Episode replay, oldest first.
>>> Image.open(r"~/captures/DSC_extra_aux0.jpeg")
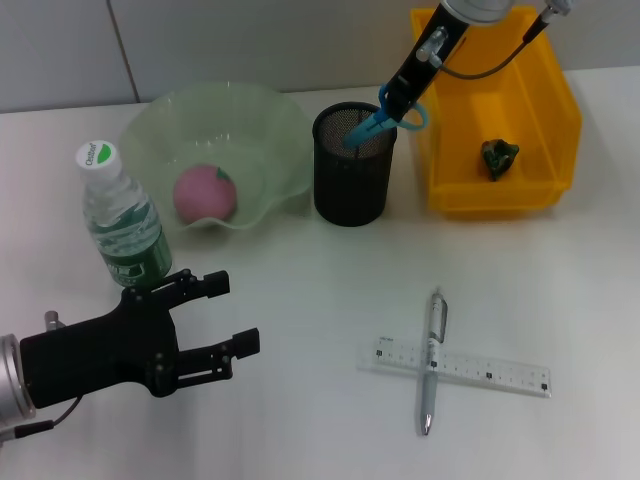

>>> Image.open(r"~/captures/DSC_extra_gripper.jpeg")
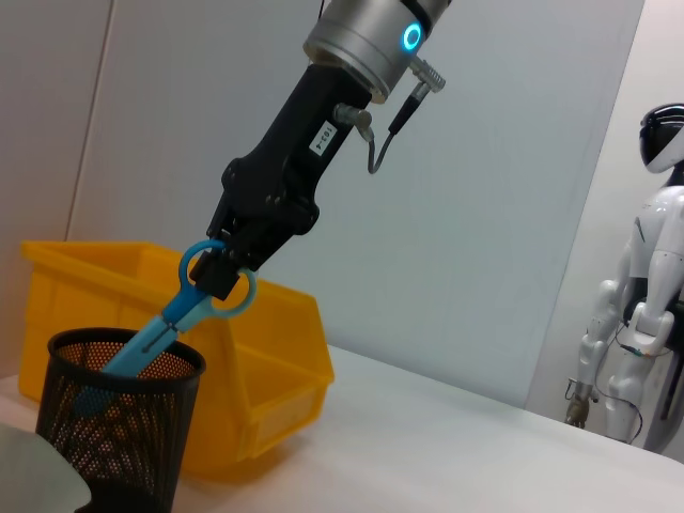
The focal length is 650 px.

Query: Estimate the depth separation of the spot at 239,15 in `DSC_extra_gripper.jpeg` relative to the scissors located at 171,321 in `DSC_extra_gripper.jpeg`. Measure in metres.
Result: 0.334 m.
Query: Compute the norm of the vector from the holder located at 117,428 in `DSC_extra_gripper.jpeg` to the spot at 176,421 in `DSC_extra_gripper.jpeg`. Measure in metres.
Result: 0.031 m.
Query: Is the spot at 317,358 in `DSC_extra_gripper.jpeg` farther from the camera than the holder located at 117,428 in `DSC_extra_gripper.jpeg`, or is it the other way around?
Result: The spot at 317,358 in `DSC_extra_gripper.jpeg`.
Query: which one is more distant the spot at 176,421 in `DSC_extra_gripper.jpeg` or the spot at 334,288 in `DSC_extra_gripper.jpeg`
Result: The spot at 334,288 in `DSC_extra_gripper.jpeg`.
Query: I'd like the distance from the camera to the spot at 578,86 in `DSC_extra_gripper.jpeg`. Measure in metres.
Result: 0.793 m.
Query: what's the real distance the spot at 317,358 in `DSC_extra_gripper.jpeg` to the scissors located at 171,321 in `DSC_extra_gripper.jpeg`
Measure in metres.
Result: 0.192 m.
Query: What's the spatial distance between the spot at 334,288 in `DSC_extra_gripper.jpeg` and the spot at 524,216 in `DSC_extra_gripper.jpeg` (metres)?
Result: 0.270 m.
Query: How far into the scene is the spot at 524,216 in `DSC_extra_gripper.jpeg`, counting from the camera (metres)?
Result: 0.820 m.
